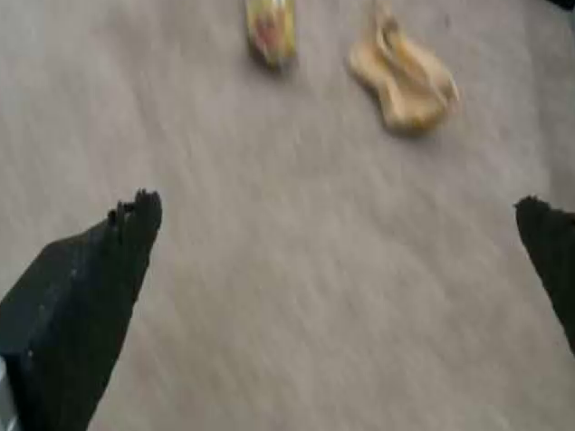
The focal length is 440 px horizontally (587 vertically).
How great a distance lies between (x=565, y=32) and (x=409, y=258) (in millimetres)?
807

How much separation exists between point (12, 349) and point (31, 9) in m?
0.558

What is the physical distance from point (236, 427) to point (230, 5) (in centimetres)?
47.9

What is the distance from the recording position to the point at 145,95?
1.631 feet

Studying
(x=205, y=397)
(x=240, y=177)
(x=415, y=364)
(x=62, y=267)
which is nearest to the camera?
(x=62, y=267)

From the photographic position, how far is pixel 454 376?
1.309 feet

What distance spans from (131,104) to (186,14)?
0.566 feet

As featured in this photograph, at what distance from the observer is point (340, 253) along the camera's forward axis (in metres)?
0.444

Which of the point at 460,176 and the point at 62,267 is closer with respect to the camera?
the point at 62,267

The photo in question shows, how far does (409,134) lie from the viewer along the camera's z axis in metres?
0.590

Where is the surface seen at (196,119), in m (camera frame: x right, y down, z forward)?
(-0.101, -0.081, 0.497)

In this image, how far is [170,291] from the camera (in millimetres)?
373

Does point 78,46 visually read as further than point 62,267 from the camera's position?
Yes

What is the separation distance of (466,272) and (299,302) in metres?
0.203

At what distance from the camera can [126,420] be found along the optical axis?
12.23 inches

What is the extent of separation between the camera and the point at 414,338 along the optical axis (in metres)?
0.411

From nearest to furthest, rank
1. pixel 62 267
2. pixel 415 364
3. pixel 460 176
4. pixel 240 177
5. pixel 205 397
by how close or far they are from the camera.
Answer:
pixel 62 267 < pixel 205 397 < pixel 415 364 < pixel 240 177 < pixel 460 176

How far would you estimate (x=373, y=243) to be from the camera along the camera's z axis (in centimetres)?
46.4

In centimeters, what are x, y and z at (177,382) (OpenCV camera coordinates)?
(-8.2, 9.4, 33.3)

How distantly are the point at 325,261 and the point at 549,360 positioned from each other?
0.799 feet

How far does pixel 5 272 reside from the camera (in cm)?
34.7

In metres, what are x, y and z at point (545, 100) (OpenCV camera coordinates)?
(0.462, -0.155, 0.763)

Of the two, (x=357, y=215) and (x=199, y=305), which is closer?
(x=199, y=305)
